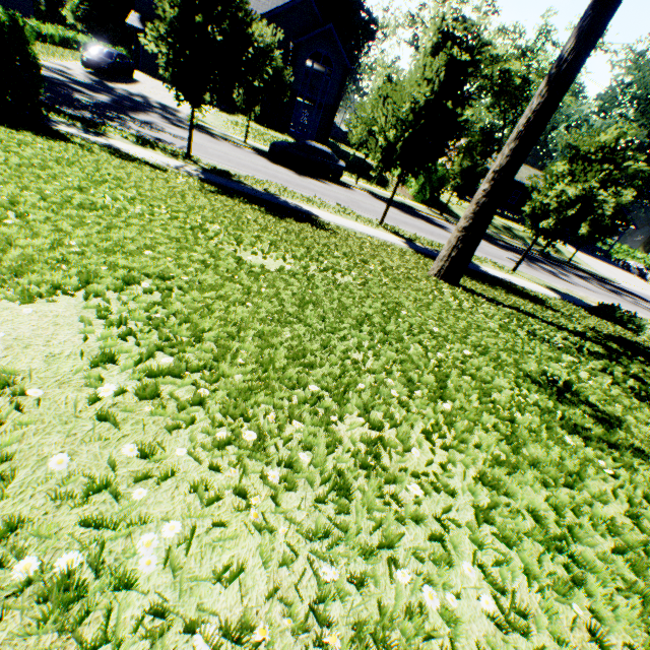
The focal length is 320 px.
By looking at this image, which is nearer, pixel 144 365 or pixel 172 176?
pixel 144 365

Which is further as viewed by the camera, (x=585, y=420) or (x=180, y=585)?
(x=585, y=420)

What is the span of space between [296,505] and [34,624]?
1005mm

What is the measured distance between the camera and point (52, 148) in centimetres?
722

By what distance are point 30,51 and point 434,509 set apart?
14.0 metres

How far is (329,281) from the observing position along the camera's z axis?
16.5ft

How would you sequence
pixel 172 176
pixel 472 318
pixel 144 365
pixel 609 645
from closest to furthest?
1. pixel 609 645
2. pixel 144 365
3. pixel 472 318
4. pixel 172 176

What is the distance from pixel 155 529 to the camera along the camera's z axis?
1.38 meters

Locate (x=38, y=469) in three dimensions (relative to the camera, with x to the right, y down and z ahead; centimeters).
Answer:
(-126, 64, 143)

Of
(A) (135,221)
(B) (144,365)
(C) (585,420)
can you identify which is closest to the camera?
(B) (144,365)

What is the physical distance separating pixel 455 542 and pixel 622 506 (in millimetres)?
1806

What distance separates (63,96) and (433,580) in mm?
21207

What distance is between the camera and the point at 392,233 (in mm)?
13664

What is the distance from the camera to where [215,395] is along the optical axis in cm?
208

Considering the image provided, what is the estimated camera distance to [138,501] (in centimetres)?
145

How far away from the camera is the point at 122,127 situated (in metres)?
13.5

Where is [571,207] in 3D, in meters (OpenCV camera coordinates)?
(9.98, -4.75, 13.17)

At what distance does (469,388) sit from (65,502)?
3.18 m

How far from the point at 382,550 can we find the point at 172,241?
13.5ft

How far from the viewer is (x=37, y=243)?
3051 mm

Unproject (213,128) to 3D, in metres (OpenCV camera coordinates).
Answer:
(-7.73, -13.65, 22.58)

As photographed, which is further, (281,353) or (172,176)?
(172,176)

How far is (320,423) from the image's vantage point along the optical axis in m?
2.14
